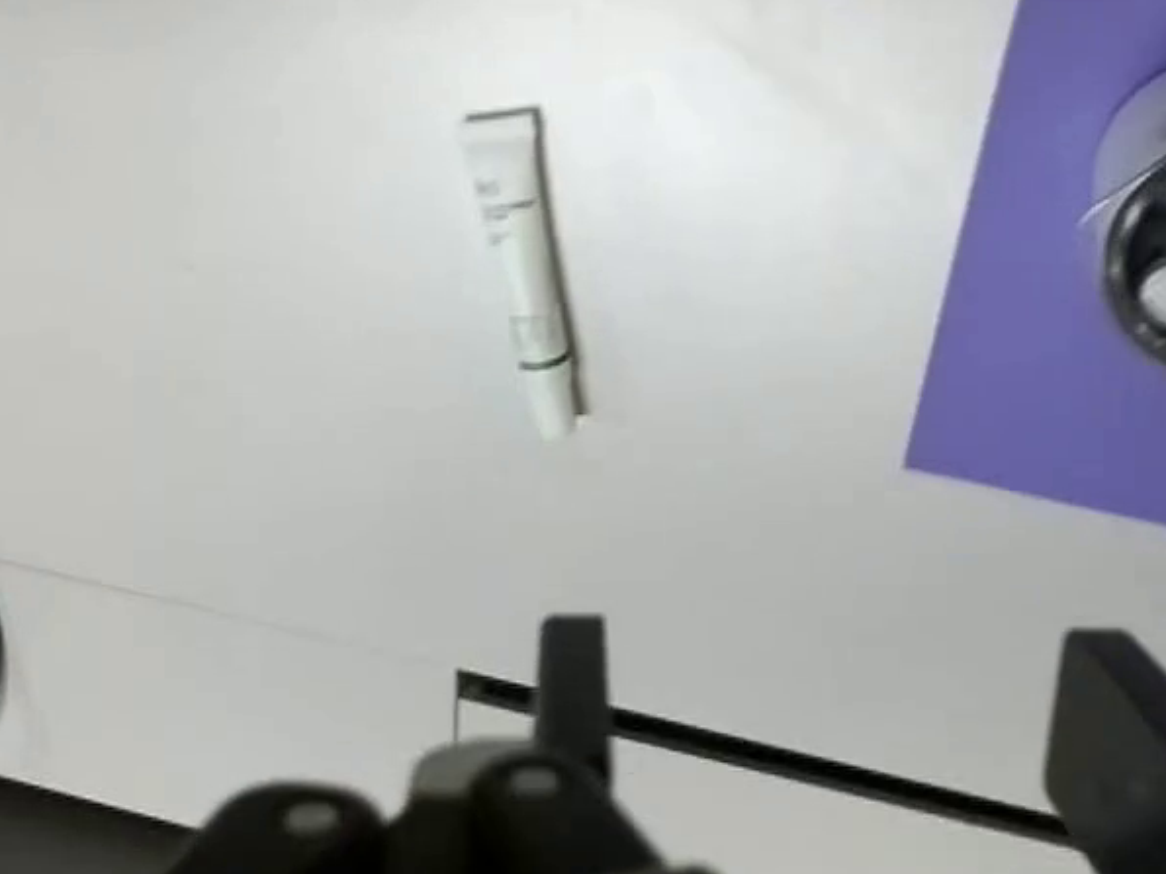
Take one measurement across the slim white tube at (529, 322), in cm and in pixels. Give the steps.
Actual size ≈ 14.5 cm
Edges: (497, 109), (547, 438)
Size in pixels = √((547 - 497)² + (438 - 109)²) = 333 px
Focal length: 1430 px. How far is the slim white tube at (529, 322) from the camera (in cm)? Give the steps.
Depth = focal length × actual size / size in pixels = 1430 × 14.5 / 333 = 62.3 cm
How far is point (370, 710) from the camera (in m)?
0.804
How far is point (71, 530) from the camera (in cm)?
79.5
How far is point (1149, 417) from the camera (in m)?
0.590
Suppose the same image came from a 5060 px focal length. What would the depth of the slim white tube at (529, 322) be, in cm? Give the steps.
Depth = focal length × actual size / size in pixels = 5060 × 14.5 / 333 = 220.3 cm
